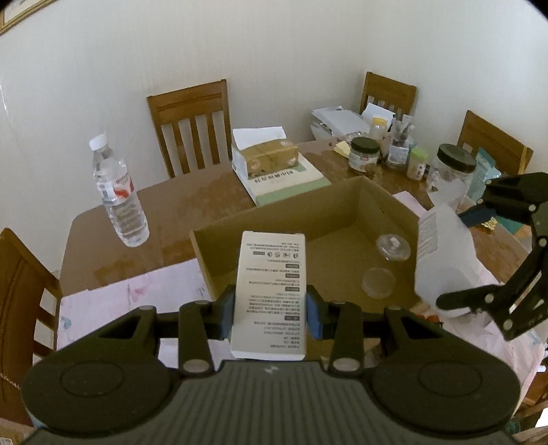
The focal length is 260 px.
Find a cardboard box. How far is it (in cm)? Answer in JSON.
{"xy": [341, 218], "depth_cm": 43.7}
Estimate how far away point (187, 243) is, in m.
0.454
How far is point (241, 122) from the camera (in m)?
1.262
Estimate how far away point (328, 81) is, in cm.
129.1
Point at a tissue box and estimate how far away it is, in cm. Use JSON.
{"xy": [271, 156], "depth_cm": 54.6}
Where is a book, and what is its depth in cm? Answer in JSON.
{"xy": [273, 187], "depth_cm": 53.5}
